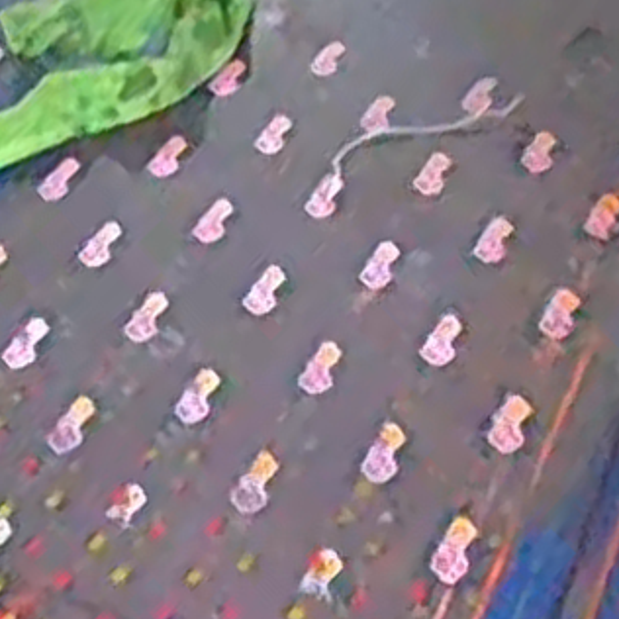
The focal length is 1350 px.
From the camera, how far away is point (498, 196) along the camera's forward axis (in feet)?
2.483

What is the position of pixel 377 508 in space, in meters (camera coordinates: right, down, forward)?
(0.031, 0.093, 0.626)

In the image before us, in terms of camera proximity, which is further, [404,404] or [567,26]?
[567,26]

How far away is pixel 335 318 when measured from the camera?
70.8 cm

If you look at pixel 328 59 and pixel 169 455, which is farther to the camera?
pixel 328 59

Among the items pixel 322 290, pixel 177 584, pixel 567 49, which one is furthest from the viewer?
pixel 567 49

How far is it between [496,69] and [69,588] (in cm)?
41.5

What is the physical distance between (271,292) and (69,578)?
192 millimetres

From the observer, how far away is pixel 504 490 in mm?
628

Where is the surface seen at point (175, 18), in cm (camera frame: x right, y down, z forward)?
(-8.2, -18.0, 85.8)

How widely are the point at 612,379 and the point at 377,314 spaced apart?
127 millimetres

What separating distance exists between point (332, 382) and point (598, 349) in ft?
0.448

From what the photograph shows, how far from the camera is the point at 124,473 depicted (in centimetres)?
65.3

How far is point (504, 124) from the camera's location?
31.39 inches

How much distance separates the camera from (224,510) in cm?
63.4

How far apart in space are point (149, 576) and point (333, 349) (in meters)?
0.155

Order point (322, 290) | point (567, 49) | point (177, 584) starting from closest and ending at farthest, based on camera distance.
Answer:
point (177, 584) → point (322, 290) → point (567, 49)

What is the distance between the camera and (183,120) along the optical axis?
0.821m

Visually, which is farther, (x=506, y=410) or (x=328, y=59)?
(x=328, y=59)

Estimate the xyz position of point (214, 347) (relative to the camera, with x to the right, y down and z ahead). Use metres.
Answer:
(-0.049, 0.020, 0.702)

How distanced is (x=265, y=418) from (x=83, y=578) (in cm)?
11.9

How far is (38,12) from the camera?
34.89 inches

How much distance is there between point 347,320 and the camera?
2.317 ft
